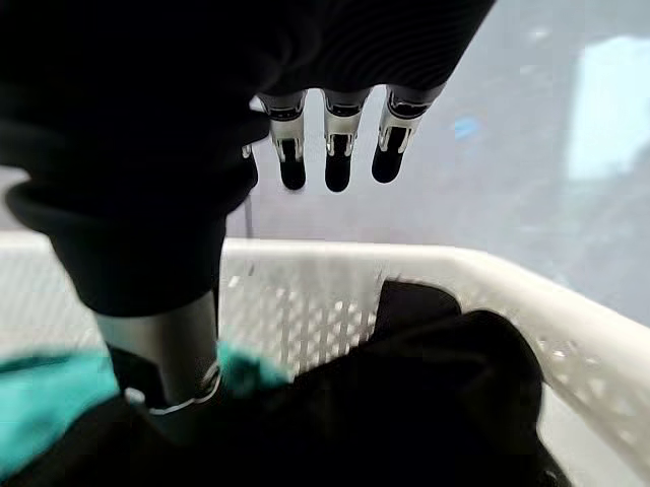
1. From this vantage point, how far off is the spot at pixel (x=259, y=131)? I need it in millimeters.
73 millimeters
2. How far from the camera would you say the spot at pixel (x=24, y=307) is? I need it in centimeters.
21.4 centimeters
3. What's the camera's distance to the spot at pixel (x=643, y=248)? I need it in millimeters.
346 millimeters
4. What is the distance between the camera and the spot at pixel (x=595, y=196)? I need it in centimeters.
35.4 centimeters
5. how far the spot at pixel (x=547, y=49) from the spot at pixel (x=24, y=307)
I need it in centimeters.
53.7 centimeters
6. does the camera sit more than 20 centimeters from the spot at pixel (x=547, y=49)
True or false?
True
